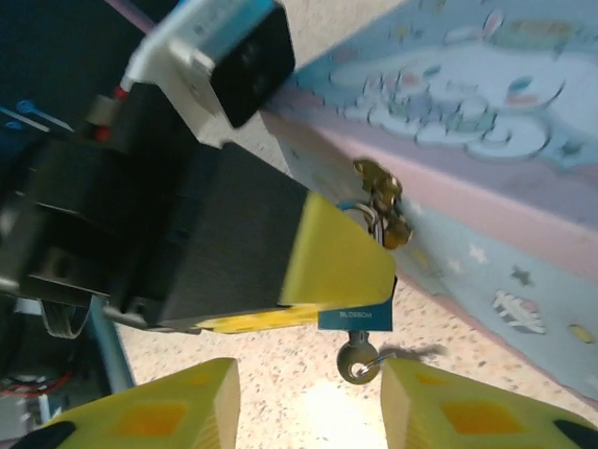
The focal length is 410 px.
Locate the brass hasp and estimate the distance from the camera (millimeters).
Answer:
[378,186], 133 millimeters

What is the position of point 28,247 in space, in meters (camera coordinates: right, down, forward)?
(-0.069, 0.006, 0.104)

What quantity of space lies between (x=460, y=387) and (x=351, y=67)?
0.455ft

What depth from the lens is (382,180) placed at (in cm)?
13.0

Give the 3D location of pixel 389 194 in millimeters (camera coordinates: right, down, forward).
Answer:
(29, -9, 130)

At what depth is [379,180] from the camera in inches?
5.17

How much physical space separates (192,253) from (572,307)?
0.10m

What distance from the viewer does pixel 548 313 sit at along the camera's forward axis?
0.338ft

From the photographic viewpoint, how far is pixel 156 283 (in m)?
0.13

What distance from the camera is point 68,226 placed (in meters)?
0.11

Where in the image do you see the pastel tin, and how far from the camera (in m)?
(511, 182), 0.095 m

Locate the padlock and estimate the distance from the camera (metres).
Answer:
(357,313), 0.130 metres

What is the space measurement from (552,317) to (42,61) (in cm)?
67.0

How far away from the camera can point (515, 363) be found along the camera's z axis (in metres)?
0.20

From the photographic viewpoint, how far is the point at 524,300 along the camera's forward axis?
10.7 centimetres

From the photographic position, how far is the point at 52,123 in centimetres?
61.1

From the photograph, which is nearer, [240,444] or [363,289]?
[363,289]

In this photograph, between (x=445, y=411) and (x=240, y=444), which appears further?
(x=240, y=444)

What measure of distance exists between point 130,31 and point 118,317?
60.2 cm

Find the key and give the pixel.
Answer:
(355, 360)

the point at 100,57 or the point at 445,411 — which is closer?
the point at 445,411
